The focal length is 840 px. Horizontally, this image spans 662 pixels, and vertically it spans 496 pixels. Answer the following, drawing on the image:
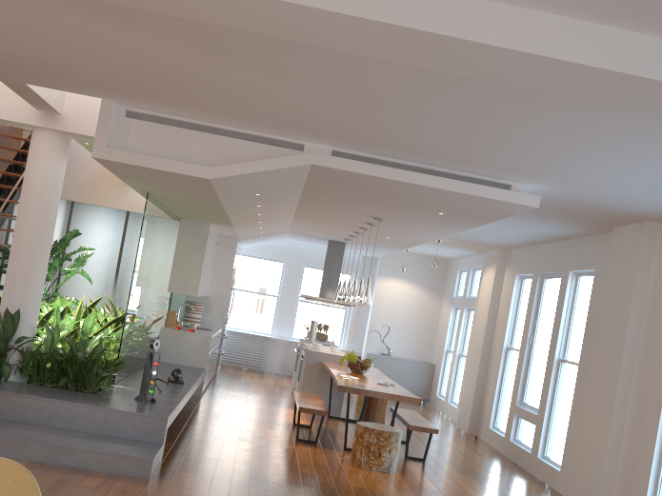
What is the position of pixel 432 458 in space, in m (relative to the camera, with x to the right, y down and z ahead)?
(1.14, 2.35, 9.30)

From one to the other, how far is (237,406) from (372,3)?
26.4 feet

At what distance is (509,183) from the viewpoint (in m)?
6.71

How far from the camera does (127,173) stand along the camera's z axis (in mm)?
7044

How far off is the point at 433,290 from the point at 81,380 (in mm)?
9543

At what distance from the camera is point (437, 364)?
1535cm

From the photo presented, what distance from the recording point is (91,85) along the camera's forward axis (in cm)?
596

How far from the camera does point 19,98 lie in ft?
24.4

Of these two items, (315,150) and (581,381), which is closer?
(315,150)

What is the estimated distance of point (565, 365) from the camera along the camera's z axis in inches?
363

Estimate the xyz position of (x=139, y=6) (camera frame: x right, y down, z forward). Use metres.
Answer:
(-0.82, -1.04, 3.73)

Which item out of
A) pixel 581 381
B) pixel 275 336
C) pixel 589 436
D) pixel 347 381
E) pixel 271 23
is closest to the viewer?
pixel 271 23

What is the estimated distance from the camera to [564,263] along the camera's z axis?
9.67 metres

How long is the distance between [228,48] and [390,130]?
157 cm

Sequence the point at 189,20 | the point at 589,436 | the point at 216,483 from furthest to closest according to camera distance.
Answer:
the point at 589,436 → the point at 216,483 → the point at 189,20

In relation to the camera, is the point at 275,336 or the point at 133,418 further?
the point at 275,336

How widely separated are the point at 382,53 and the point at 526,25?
659 mm

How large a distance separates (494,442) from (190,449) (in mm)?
4956

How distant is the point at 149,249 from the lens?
892 cm

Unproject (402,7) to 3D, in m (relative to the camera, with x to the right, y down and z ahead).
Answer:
(0.28, -0.94, 3.36)

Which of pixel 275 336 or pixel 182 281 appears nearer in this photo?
pixel 182 281

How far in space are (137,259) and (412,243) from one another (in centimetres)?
455

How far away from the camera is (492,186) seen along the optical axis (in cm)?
674
